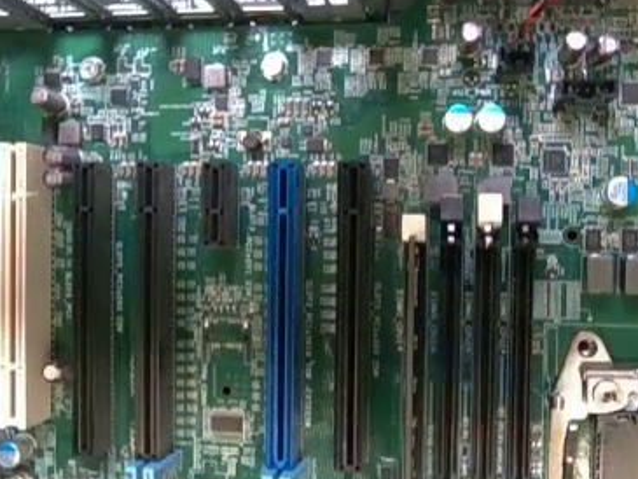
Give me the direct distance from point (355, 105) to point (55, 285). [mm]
111mm
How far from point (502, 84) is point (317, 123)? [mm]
56mm
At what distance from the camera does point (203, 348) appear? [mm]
217mm
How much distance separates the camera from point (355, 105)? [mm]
208mm
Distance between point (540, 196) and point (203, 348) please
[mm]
113mm
